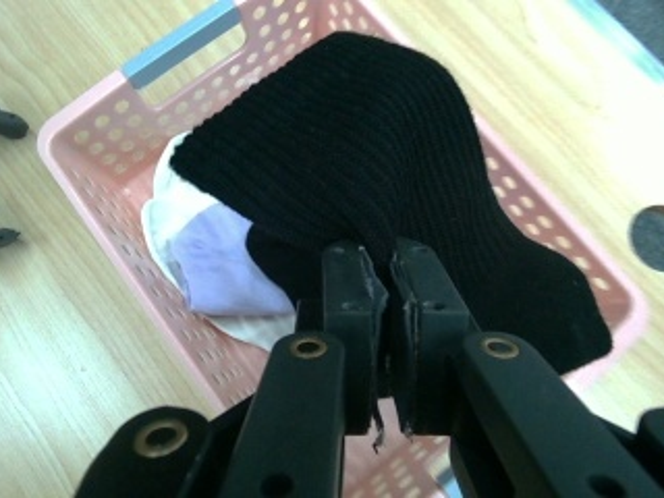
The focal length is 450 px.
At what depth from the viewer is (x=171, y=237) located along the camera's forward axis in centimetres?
31.4

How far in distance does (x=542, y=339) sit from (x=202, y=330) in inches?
7.77

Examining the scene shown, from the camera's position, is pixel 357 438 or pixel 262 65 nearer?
pixel 357 438

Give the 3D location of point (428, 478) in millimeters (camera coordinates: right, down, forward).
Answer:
(50, 120, 234)

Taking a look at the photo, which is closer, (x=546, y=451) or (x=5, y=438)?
(x=546, y=451)

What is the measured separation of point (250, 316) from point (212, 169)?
0.202 meters

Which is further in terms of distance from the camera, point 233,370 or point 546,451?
point 233,370

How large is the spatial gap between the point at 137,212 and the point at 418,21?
0.264 metres

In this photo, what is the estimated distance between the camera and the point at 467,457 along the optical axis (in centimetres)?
6.9

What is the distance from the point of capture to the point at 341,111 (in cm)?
12.6

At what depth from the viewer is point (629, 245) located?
32.1cm

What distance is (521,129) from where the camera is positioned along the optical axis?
1.114 feet

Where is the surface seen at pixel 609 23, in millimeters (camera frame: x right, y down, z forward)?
(661, -537, 1061)

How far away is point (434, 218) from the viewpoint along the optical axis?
0.151m

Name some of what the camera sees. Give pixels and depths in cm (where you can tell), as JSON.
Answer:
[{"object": "black ribbed sock", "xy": [384, 146]}, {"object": "lavender sock", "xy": [212, 272], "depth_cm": 29.5}, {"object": "white sock", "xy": [164, 223], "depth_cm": 31.6}]

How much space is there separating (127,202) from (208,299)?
0.352ft

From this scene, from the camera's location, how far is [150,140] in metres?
0.317

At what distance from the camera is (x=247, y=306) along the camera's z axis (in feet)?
0.973
